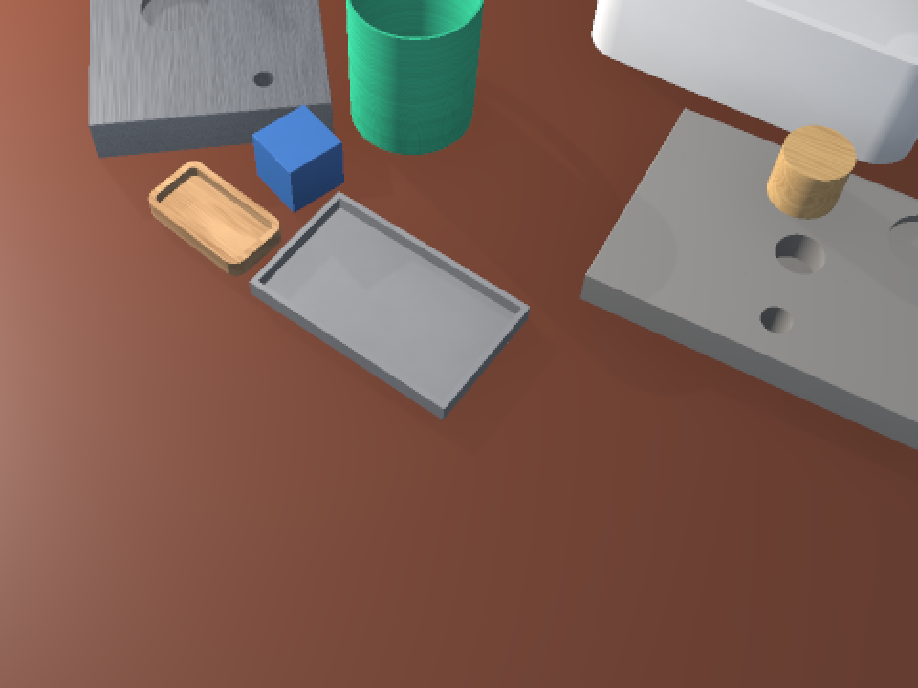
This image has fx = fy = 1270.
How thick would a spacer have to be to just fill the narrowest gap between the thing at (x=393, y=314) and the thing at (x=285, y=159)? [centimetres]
Roughly 1.1 centimetres
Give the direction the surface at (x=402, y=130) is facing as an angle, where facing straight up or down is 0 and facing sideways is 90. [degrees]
Roughly 89 deg
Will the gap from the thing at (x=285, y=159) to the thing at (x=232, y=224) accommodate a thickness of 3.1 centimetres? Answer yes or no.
No
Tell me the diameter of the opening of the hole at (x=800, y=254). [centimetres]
Roughly 2.7 centimetres
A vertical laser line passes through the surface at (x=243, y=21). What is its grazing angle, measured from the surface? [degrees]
Roughly 90 deg
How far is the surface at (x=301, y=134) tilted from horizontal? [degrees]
Roughly 0 deg
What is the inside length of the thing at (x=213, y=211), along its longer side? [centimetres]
Roughly 6.8 centimetres
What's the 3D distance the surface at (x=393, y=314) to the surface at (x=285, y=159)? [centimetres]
Roughly 11.0 centimetres
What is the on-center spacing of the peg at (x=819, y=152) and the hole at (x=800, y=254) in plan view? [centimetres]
Roughly 4.5 centimetres
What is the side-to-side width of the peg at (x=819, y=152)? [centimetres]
Roughly 3.9 centimetres
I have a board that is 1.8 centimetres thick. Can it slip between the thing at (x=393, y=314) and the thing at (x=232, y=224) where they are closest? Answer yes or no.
No
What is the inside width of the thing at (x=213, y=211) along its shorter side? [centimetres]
Roughly 3.3 centimetres
